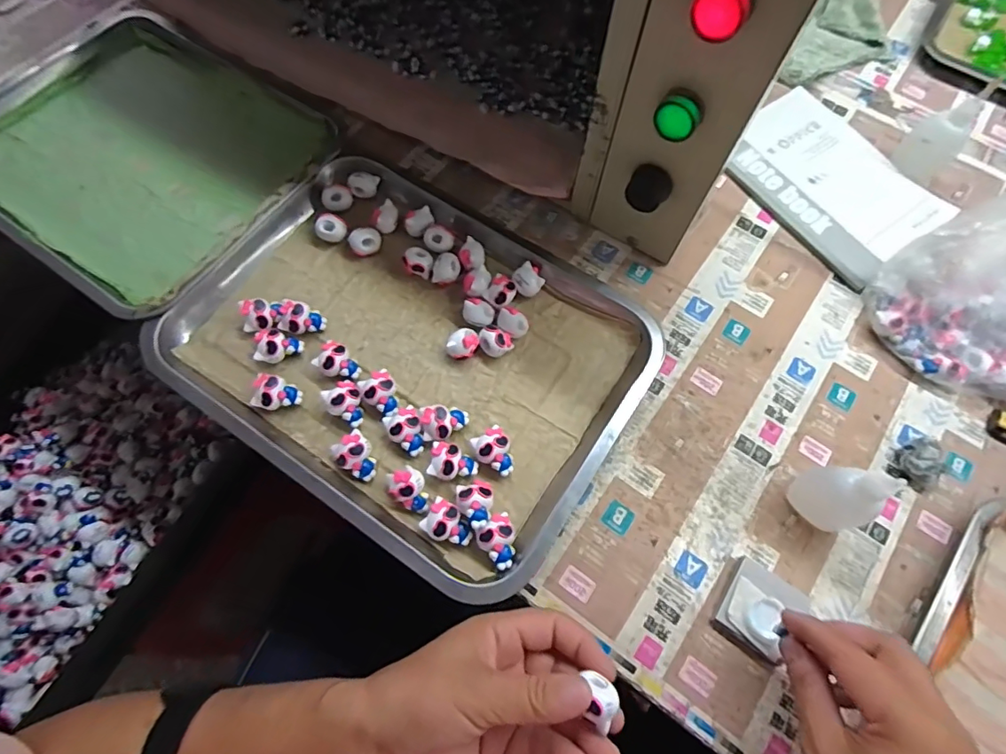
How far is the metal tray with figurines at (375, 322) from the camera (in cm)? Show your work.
Edge pixels: (243, 236), (586, 493)
Real size: about 34.0 cm
Size in pixels = sqrt((586 - 243)^2 + (493 - 236)^2) = 429 px
Focal length: about 520 px
Depth = focal length * real size / size in pixels = 520 * 34.0 / 429 = 41.2 cm
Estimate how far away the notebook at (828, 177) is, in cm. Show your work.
Edge pixels: (755, 114), (904, 247)
Real size: about 19.0 cm
Size in pixels = sqrt((904 - 755)^2 + (247 - 114)^2) = 200 px
Depth = focal length * real size / size in pixels = 520 * 19.0 / 200 = 49.4 cm
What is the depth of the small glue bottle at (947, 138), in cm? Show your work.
Edge pixels: (902, 174), (1000, 76)
Real size: about 12.4 cm
Size in pixels = sqrt((1000 - 902)^2 + (174 - 76)^2) = 139 px
Depth = focal length * real size / size in pixels = 520 * 12.4 / 139 = 46.4 cm
